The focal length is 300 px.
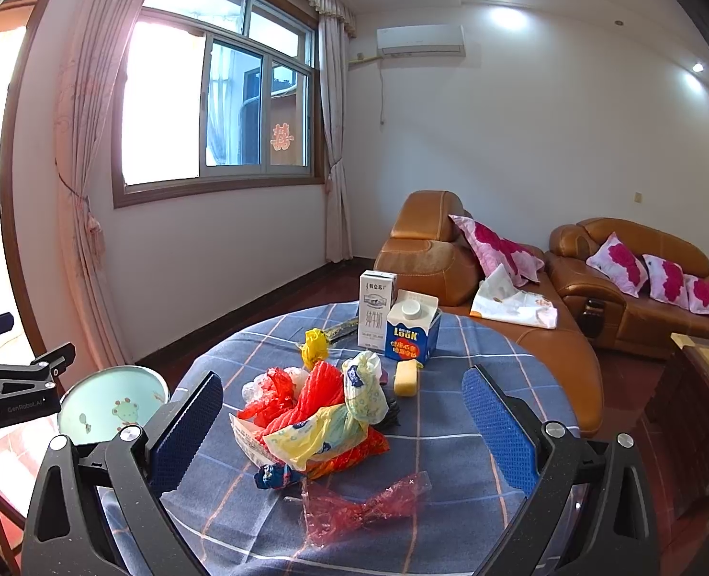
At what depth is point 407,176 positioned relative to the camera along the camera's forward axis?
8.216ft

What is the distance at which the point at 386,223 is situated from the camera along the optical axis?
2717 millimetres

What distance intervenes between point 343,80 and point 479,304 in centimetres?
231.5

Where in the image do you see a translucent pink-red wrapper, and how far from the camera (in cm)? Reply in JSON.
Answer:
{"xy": [367, 507], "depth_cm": 20.1}

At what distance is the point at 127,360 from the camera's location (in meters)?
0.971

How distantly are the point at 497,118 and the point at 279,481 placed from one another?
276.2cm

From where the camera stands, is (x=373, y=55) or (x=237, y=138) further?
(x=373, y=55)

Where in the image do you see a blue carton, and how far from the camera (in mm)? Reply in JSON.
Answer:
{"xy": [410, 334], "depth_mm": 450}

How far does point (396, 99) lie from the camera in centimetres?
230.5

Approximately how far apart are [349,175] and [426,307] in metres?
2.475

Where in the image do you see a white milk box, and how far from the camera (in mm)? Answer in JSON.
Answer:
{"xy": [376, 315], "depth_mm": 487}

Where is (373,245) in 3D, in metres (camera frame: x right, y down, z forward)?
(0.186, -0.411, 2.835)

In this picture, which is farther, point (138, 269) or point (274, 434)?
point (138, 269)

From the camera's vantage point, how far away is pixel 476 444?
0.293 metres

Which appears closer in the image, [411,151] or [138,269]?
[138,269]

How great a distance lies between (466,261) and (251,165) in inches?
57.64

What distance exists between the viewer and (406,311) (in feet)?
1.452

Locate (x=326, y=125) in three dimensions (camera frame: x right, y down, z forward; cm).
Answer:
(-22.7, -141.3, 228.0)

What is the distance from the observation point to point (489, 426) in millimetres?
88

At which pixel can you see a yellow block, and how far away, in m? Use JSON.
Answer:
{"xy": [406, 378], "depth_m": 0.372}

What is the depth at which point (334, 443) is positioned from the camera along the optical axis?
0.226m
